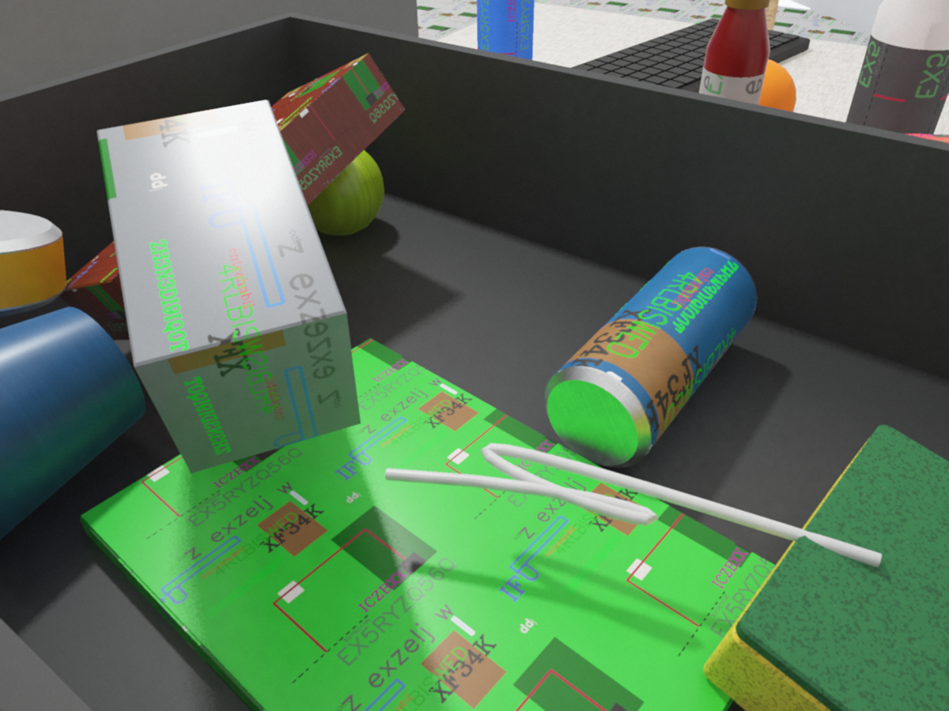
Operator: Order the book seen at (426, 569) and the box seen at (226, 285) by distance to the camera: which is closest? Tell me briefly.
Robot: It's the box.
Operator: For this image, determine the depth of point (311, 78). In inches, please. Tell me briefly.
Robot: Its depth is about 22.6 in.
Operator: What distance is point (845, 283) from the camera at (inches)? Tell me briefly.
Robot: 16.1 in from the camera.
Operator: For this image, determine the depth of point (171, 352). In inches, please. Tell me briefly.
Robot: I'd say 9.1 in.
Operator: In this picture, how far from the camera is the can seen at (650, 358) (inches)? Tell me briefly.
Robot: Roughly 13.1 in.
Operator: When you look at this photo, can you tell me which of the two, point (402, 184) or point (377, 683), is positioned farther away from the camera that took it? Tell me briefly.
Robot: Point (402, 184), I'd say.
